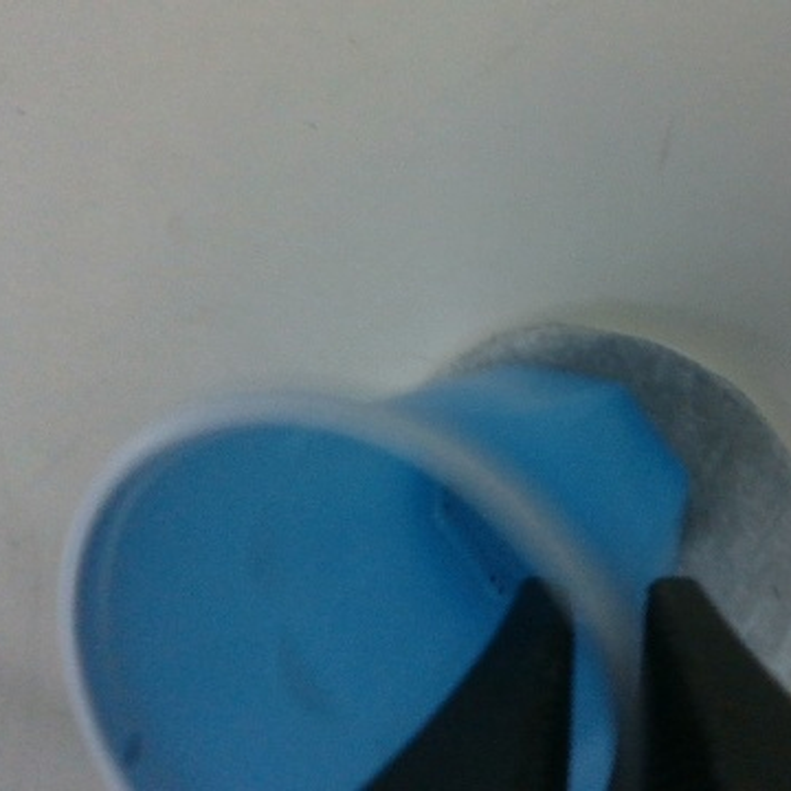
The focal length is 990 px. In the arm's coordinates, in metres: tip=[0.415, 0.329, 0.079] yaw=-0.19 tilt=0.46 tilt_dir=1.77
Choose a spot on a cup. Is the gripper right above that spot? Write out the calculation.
Cup: at (352, 574)
Going straight down, the gripper lands at: (619, 636)
Gap right in the picture: about -0.047 m
Gap up in the picture: about 0.006 m
Picture right, in the arm's axes = (cos(yaw), sin(yaw)) = (cos(-0.19), sin(-0.19)) = (0.982, -0.189)
Picture up, in the arm's axes = (-sin(yaw), cos(yaw)) = (0.189, 0.982)
Move = gap right * picture right + gap up * picture up = -0.047 * (0.982, -0.189) + 0.006 * (0.189, 0.982) = (-0.045, 0.015) m
New position = tip + move = (0.415, 0.329) + (-0.045, 0.015) = (0.370, 0.344) m
Length of the move = sqrt((-0.045)^2 + 0.015^2) = 0.047 m
Lined up (within 0.02 m)? 0.047 >= 0.02, so no
